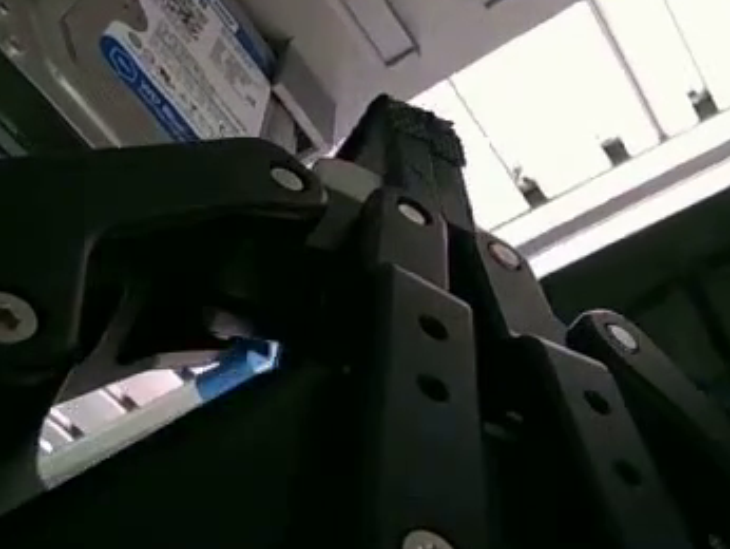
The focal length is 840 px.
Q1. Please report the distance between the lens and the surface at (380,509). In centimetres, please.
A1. 6.7 centimetres from the camera.

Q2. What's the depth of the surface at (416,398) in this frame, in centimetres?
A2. Around 8.1 centimetres.

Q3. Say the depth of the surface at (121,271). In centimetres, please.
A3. 9.7 centimetres or so.

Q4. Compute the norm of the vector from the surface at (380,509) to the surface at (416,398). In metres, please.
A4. approx 0.016 metres

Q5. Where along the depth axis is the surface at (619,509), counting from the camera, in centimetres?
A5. It's about 8.1 centimetres away.

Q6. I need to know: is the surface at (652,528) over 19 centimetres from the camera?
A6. no

